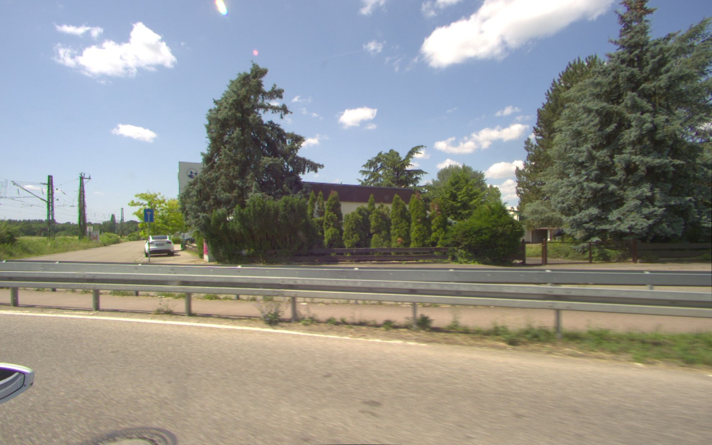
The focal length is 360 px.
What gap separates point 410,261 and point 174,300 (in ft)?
34.4

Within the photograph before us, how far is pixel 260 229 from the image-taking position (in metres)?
16.0

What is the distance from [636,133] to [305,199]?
16.8m

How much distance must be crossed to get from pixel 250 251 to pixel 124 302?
341 inches

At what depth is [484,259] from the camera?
15786 millimetres

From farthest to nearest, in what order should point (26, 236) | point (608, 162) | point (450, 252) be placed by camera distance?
point (26, 236)
point (608, 162)
point (450, 252)

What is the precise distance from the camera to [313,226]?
53.5ft

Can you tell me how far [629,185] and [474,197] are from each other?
25558 mm

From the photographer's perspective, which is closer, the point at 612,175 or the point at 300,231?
the point at 300,231

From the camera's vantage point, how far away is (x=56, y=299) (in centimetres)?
794

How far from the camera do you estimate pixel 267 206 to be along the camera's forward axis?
1574cm

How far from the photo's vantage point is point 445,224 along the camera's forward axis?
1676 centimetres

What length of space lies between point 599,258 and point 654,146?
659cm

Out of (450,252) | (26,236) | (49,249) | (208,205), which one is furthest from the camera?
(49,249)

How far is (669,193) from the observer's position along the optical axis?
18.9 metres

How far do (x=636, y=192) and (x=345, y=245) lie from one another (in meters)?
14.8

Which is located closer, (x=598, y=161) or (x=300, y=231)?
(x=300, y=231)

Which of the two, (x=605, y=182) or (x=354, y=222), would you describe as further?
(x=605, y=182)

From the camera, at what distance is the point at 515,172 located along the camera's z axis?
36.5 m

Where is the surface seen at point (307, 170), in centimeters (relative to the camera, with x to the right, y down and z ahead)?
(-284, -334, 2134)

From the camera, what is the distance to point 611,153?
1949 cm

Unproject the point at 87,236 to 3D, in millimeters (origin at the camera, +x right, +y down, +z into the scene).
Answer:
(-41157, 1093, 55645)

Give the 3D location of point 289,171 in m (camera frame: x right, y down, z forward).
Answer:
(-3.70, -3.05, 20.04)
